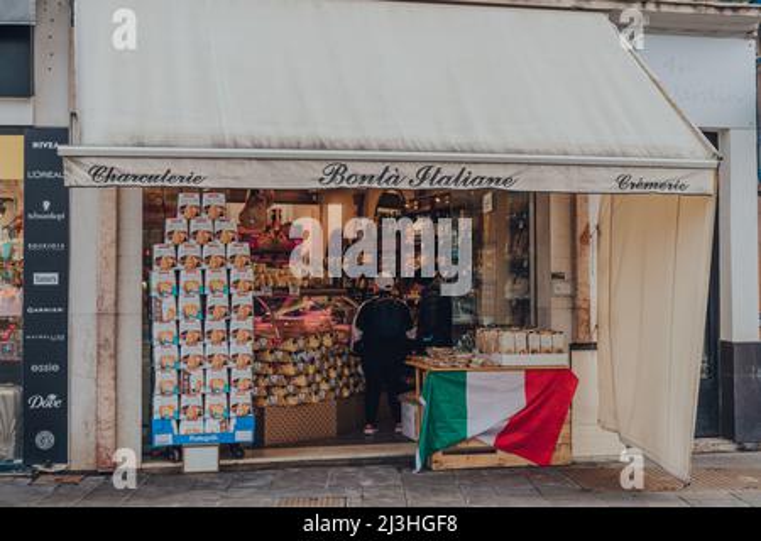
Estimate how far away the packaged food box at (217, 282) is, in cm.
853.1
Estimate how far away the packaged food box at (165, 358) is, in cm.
838.7
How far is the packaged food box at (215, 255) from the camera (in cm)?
853.9
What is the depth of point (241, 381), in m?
8.523
